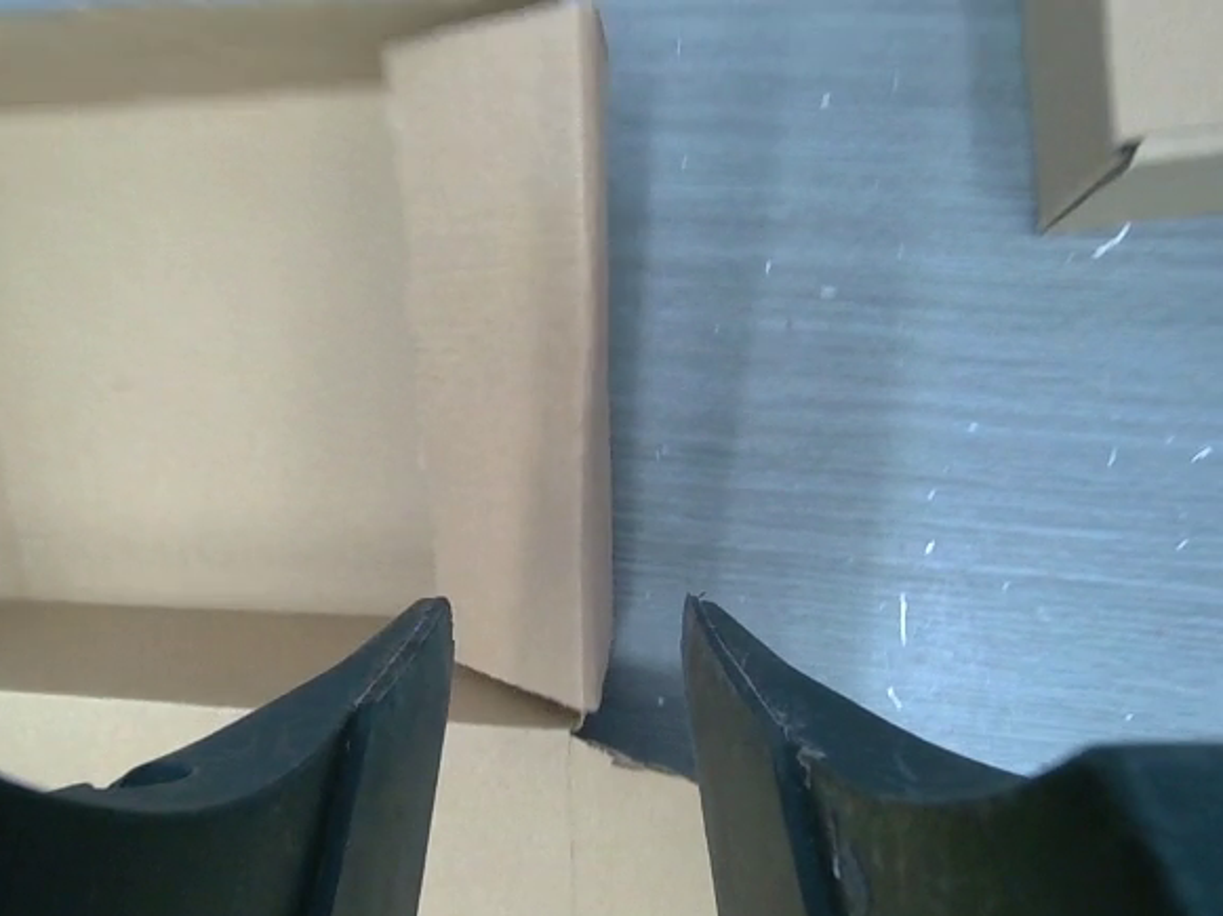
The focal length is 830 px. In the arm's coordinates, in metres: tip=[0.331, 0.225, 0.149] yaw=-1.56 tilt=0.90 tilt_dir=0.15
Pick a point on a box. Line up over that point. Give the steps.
Box: pixel (1141, 85)
Going straight down, the gripper lands at: (636, 573)
Error right in the image ≈ 0.133 m
Error up in the image ≈ 0.127 m
Image right, in the arm's axes = (cos(yaw), sin(yaw)) = (cos(-1.56), sin(-1.56)) = (0.011, -1.000)
Image up, in the arm's axes = (-sin(yaw), cos(yaw)) = (1.000, 0.011)
Move = error right * image right + error up * image up = 0.133 * (0.011, -1.000) + 0.127 * (1.000, 0.011) = (0.128, -0.132) m
New position = tip + move = (0.331, 0.225) + (0.128, -0.132) = (0.459, 0.093) m
Distance to move = sqrt(0.128^2 + (-0.132)^2) = 0.184 m
Lined up before moving (within 0.02 m)? 0.184 >= 0.02, so no
